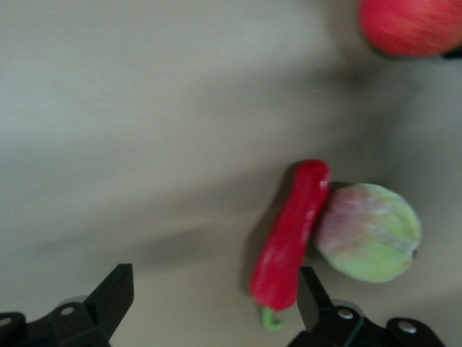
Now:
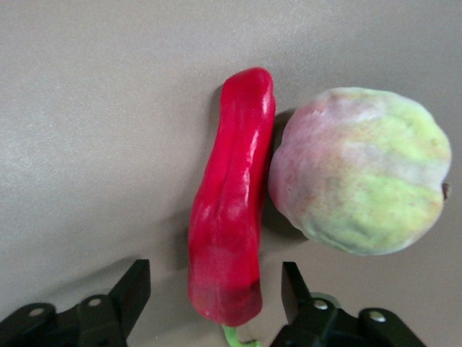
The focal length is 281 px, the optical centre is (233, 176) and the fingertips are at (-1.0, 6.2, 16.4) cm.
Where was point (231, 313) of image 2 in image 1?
[279, 302]
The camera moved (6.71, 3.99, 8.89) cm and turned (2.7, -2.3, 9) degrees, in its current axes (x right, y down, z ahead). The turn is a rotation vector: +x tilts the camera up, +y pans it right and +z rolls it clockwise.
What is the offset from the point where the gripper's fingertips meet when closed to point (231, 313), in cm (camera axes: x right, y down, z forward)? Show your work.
In image 1: (279, 302)
Lens distortion: small
Corrected for the turn = (279, 302) rotated by (-2.7, 2.3, -9) degrees = (313, 309)
Parallax in x = 313 - 231 = 82 px
Pixels from centre = 313 - 233 = 80 px
Depth = (focal length * move right - pixels from centre * move ahead) / parallax = (281 * 6.71 - 80 * 8.89) / 82 = (1885.51 - 711.2) / 82 = 1174.31 / 82 = 14.3 cm
Right of the camera = (x - centre x) * depth / focal length = (231 - 233) * 14.3 / 281 = -0.1 cm
Down from the camera = (y - centre y) * depth / focal length = (313 - 176) * 14.3 / 281 = 7.0 cm
Offset = (right, down, depth) - fingertips = (-0.1, 7.0, 14.3) - (-1.0, 6.2, 16.4) = (0.9, 0.8, -2.1) cm
Between the fingers? yes
